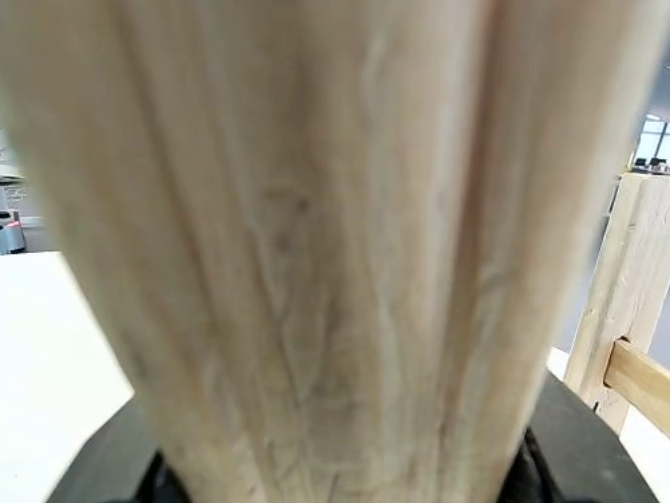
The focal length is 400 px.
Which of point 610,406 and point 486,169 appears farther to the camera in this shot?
point 610,406

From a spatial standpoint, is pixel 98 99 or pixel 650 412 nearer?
pixel 98 99

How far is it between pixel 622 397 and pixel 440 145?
0.239 m

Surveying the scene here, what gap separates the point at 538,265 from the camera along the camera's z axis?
0.042 meters

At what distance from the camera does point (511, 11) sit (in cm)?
3.5

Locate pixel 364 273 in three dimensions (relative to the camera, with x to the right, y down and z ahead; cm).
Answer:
(0.3, 0.2, 4.1)

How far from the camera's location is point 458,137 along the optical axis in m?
0.038

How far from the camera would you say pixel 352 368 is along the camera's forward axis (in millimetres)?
45

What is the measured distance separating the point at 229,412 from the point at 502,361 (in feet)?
0.108

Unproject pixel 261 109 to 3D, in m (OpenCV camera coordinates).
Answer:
(-0.006, -0.012, 0.037)

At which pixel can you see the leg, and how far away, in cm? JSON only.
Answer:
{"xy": [329, 222], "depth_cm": 4.0}

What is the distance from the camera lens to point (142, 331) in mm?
45

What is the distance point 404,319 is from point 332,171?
0.056ft

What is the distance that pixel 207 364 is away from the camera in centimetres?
4.5

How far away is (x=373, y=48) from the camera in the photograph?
35mm

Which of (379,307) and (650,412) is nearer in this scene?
(379,307)

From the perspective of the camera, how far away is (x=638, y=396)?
0.186 m
